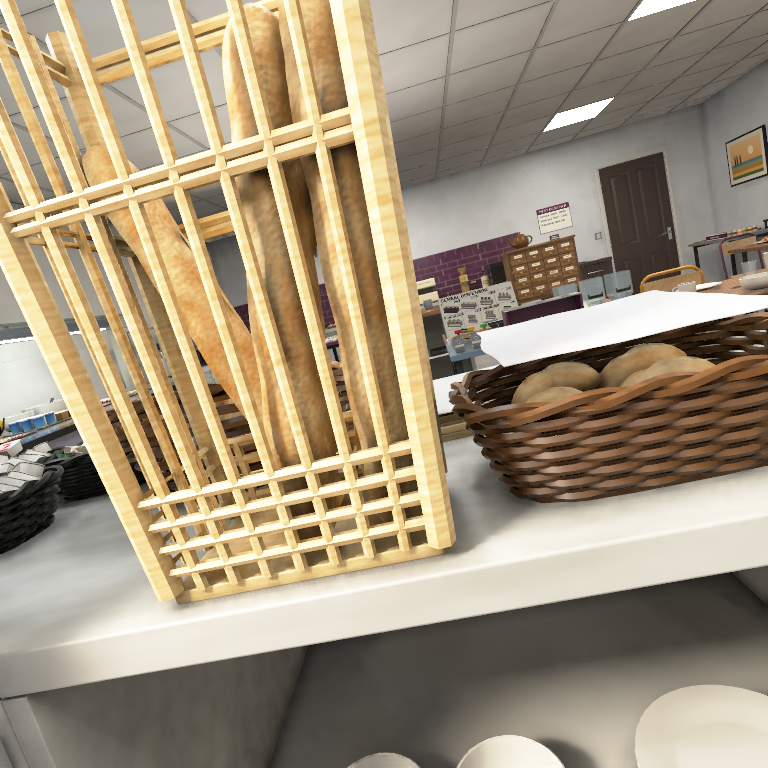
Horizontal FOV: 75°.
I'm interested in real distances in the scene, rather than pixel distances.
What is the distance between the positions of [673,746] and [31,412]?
332.4 centimetres

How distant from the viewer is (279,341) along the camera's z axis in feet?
1.15

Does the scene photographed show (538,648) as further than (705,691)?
Yes

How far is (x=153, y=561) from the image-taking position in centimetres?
38.7

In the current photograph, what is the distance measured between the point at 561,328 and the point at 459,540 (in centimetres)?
24.0

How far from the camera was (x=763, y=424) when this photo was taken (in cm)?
37.2

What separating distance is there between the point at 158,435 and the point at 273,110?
28.5 cm

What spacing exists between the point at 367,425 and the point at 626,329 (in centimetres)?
22.7

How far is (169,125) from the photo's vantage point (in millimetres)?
3031

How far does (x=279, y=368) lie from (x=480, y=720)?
2.187ft

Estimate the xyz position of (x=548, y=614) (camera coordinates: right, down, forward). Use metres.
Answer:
(0.299, 0.419, 0.916)

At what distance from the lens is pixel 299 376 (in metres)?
0.37

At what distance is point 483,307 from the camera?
9.277ft

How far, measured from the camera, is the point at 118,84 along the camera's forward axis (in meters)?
2.46

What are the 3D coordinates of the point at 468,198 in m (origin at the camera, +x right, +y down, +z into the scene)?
(1.091, -2.396, 6.506)

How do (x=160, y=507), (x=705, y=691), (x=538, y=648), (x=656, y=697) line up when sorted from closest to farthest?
(x=160, y=507)
(x=705, y=691)
(x=656, y=697)
(x=538, y=648)

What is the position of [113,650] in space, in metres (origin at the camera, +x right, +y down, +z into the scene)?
(-0.210, 0.207, 0.390)

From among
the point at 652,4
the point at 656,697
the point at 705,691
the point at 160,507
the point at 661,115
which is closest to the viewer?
the point at 160,507

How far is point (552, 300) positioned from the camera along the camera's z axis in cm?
247.5

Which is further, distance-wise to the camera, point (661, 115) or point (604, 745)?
point (661, 115)

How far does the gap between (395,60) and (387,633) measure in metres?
3.09

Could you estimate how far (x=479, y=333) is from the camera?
63.5cm

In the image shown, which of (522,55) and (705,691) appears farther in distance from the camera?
(522,55)
